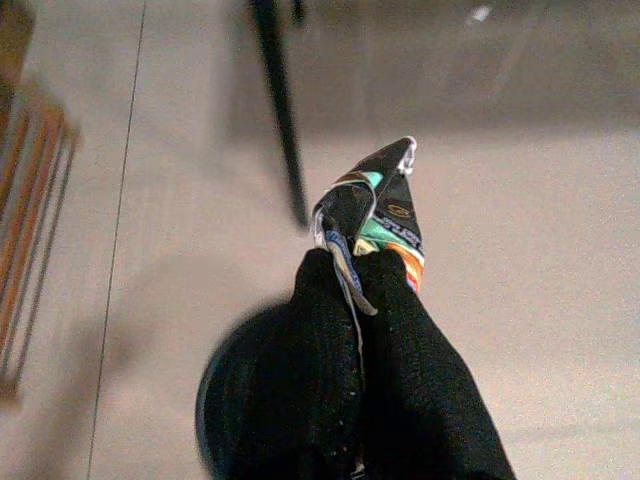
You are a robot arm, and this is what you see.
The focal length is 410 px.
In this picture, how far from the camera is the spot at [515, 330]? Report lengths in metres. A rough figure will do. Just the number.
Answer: 0.72
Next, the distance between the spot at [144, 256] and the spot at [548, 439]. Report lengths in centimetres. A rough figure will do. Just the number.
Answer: 79
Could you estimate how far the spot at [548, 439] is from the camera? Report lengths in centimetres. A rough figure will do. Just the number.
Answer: 65
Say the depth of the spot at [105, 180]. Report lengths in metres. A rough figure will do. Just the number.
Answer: 0.86
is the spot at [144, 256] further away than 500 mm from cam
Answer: yep
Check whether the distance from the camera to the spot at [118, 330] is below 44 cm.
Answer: nope
